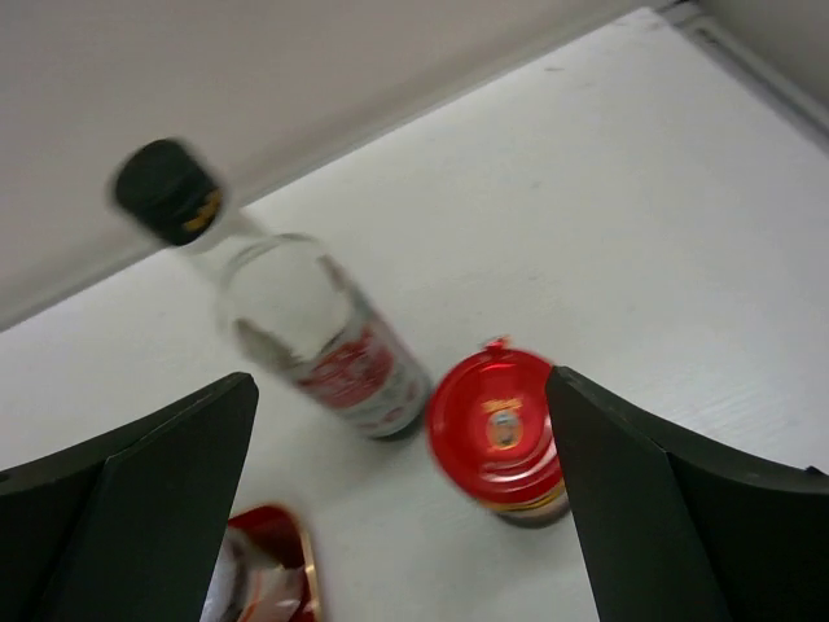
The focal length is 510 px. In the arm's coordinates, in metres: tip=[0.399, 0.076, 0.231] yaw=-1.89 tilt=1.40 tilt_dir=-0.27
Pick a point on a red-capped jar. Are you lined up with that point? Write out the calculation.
Red-capped jar: pixel (499, 429)
Going straight down, the gripper lands at: (458, 445)
Gap right in the picture ≈ 0.016 m
Gap up in the picture ≈ 0.005 m
Picture right, in the arm's axes = (cos(yaw), sin(yaw)) = (cos(-1.89), sin(-1.89)) = (-0.314, -0.949)
Picture up, in the arm's axes = (-sin(yaw), cos(yaw)) = (0.949, -0.314)
Move = gap right * picture right + gap up * picture up = 0.016 * (-0.314, -0.949) + 0.005 * (0.949, -0.314) = (0.000, -0.017) m
New position = tip + move = (0.399, 0.076) + (0.000, -0.017) = (0.399, 0.059) m
Length of the move = sqrt(0.000^2 + (-0.017)^2) = 0.017 m
Lined up (within 0.02 m)? 0.017 < 0.02, so yes
